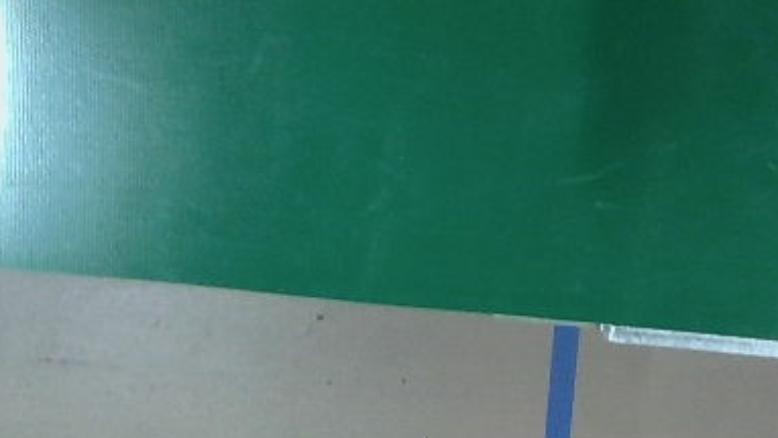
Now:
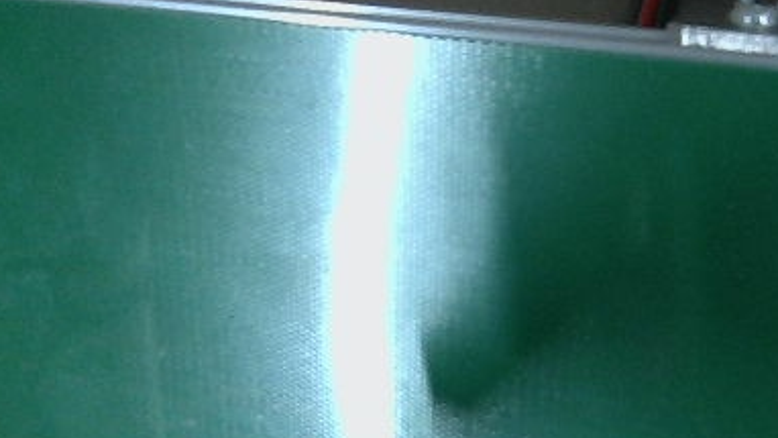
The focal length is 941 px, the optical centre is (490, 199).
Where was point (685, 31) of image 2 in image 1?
out of view
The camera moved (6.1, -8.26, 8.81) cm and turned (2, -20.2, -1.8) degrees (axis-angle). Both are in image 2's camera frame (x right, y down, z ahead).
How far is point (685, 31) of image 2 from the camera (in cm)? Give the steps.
In image 1: out of view, so can't triangulate
Depth by eye ≈ 13.6 cm
